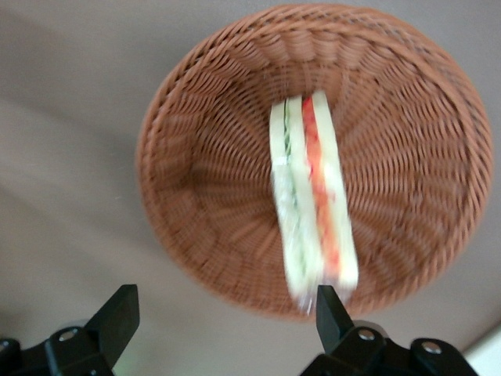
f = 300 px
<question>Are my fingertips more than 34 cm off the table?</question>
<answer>No.</answer>
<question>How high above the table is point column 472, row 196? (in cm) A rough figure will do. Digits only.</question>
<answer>5</answer>
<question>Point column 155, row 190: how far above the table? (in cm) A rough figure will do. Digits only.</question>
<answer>5</answer>
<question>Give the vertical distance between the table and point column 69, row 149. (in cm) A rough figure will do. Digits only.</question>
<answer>0</answer>
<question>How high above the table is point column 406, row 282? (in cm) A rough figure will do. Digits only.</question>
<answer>5</answer>
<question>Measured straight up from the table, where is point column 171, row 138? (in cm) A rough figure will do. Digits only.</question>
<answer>3</answer>
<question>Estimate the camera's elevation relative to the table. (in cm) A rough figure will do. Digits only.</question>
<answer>29</answer>
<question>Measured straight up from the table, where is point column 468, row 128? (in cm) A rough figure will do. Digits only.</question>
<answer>5</answer>
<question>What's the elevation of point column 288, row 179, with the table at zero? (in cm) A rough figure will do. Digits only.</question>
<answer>8</answer>
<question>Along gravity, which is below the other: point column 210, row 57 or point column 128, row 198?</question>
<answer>point column 128, row 198</answer>
